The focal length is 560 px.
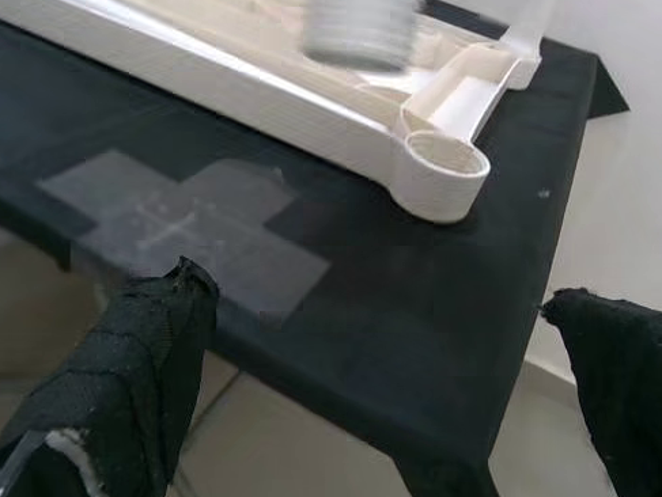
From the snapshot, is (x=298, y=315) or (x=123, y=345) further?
(x=298, y=315)

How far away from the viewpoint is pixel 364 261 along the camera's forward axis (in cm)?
31.5

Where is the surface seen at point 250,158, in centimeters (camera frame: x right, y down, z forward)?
(-5.3, -6.0, 37.1)

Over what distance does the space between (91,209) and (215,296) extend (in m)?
0.229

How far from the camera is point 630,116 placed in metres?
0.833

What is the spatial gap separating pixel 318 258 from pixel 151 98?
19.7cm

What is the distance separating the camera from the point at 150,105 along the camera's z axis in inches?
15.71

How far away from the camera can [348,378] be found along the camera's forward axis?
25.6cm

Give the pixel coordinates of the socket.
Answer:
(441, 156)

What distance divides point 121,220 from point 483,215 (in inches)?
9.18

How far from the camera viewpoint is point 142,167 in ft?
1.109

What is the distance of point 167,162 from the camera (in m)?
0.347

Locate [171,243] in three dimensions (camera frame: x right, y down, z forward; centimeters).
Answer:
(-8.3, -0.2, 29.4)

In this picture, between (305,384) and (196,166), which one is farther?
(196,166)

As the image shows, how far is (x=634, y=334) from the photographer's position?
8.2 cm

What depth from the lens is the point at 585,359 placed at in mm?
93

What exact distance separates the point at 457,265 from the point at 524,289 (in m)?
0.042

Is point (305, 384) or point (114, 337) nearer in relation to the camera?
point (114, 337)
